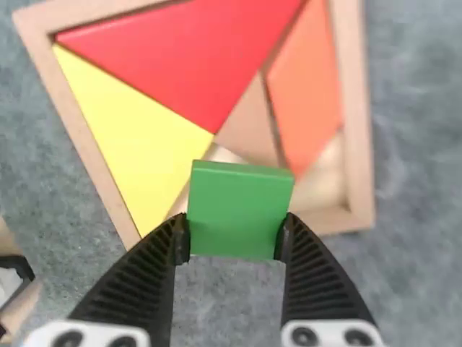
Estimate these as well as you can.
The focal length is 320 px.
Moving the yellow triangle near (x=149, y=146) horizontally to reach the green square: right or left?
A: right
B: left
A: right
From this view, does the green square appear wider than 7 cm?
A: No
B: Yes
A: No
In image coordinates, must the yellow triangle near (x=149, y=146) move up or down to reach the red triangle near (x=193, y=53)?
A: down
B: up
B: up
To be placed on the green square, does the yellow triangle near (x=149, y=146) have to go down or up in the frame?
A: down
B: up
A: down
